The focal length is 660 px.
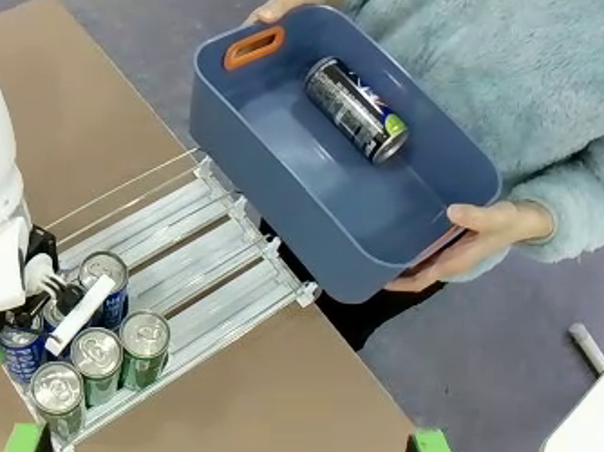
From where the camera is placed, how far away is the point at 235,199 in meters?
0.901

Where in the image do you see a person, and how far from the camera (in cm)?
(581, 13), 57.5 cm

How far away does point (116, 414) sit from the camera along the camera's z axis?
70.6 centimetres

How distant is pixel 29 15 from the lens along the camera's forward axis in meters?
0.973

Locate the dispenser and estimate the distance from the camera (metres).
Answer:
[183, 237], 0.845 metres

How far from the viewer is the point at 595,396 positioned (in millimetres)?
928

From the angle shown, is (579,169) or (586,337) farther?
(586,337)

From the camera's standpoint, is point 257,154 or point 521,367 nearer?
point 257,154

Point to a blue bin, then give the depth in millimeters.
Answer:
(275,192), 610 millimeters

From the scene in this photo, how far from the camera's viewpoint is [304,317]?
0.840 meters

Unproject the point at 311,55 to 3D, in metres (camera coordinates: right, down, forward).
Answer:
(0.014, -0.200, 0.747)

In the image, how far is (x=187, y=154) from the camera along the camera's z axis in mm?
913

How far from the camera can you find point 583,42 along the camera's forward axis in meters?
0.586

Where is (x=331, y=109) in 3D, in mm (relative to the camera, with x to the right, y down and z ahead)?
(34, -128, 709)

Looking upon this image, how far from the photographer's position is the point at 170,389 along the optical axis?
29.21 inches

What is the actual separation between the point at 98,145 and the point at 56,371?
40.0 centimetres

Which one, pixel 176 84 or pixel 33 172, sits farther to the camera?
pixel 176 84

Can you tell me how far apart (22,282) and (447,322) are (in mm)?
1696

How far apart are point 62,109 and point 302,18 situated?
15.97 inches

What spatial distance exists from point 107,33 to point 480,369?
168.6 cm
